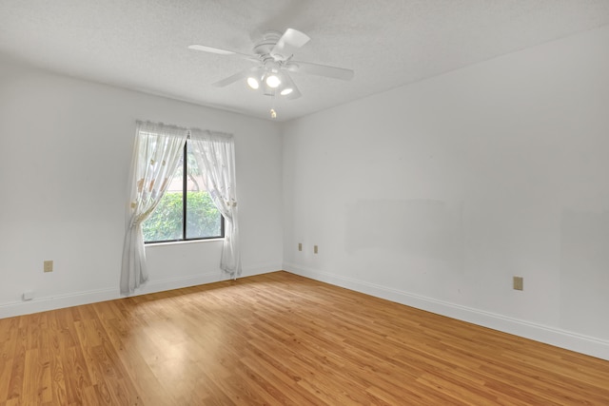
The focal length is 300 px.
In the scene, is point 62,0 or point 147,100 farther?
point 147,100

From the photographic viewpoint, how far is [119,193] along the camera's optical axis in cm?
375

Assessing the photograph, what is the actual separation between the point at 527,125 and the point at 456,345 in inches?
80.6

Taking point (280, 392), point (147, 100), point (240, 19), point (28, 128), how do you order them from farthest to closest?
point (147, 100) → point (28, 128) → point (240, 19) → point (280, 392)

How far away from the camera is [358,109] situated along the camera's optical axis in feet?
13.5

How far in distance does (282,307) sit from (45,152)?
312 centimetres

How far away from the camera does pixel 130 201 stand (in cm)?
377

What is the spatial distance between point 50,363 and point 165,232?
211cm

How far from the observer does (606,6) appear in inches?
83.8

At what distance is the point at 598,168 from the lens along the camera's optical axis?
94.3 inches

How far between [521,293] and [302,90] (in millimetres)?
3174

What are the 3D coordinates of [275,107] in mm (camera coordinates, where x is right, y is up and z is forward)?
(-432, 1416, 4477)

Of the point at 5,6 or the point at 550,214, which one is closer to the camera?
the point at 5,6

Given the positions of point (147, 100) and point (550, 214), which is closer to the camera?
point (550, 214)

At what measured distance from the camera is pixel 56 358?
90.3 inches

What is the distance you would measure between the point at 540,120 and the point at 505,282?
1.50m

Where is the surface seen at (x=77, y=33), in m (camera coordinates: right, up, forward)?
(-1.88, 1.40, 2.49)

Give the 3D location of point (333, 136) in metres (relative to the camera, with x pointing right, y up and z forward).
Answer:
(0.43, 0.99, 4.48)

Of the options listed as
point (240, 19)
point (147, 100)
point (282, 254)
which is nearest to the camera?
point (240, 19)

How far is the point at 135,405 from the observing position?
5.80ft

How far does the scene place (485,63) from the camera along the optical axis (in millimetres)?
2953

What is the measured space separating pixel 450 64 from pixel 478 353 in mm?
2683

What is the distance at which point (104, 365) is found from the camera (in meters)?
2.20
